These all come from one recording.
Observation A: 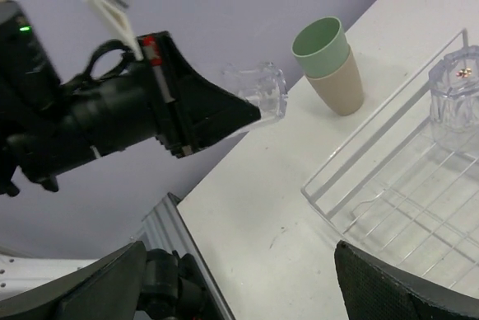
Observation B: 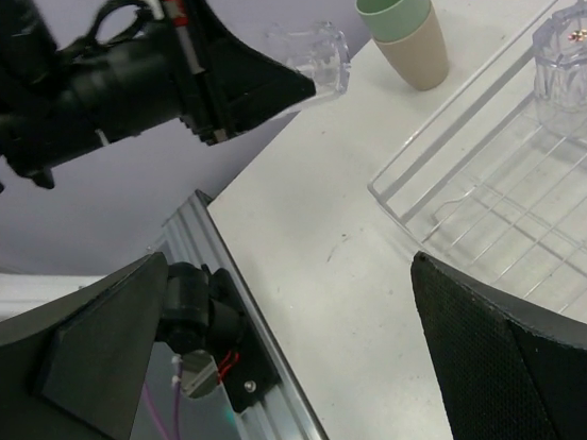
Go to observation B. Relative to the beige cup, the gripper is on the left.
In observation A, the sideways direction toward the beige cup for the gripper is right.
